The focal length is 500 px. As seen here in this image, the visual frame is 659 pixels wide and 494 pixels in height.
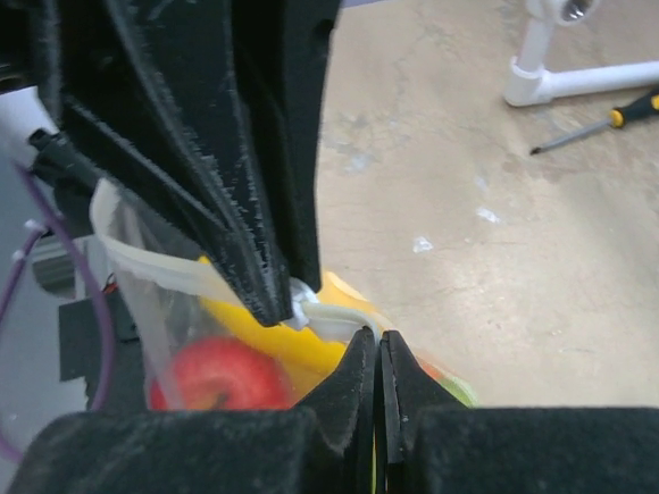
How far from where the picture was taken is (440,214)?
0.455m

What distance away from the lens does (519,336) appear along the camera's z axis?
394mm

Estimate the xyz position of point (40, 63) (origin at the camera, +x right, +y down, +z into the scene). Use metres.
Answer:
(-0.065, -0.041, 0.119)

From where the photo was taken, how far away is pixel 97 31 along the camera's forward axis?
106 millimetres

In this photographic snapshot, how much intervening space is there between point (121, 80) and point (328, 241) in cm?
33.3

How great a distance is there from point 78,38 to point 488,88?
1.615 ft

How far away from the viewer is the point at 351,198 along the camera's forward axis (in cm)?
47.1

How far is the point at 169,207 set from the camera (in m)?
0.143

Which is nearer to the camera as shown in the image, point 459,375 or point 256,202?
point 256,202

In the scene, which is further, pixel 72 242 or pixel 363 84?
pixel 363 84

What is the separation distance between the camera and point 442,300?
0.414m

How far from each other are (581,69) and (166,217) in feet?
1.771

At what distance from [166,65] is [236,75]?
25 mm

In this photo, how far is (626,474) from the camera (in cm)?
2.9

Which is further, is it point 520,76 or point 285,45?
point 520,76

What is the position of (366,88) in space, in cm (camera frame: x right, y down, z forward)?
(4.1, -17.3, 53.6)

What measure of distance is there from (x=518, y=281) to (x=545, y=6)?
227 mm

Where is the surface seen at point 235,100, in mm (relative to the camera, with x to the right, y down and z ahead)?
(-19, -30, 104)

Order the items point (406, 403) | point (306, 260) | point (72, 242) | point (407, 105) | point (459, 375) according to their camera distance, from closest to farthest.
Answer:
point (406, 403), point (306, 260), point (459, 375), point (72, 242), point (407, 105)

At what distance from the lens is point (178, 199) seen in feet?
0.464

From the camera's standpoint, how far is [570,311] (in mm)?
399

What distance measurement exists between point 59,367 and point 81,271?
79mm

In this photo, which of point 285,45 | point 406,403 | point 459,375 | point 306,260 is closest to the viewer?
point 406,403
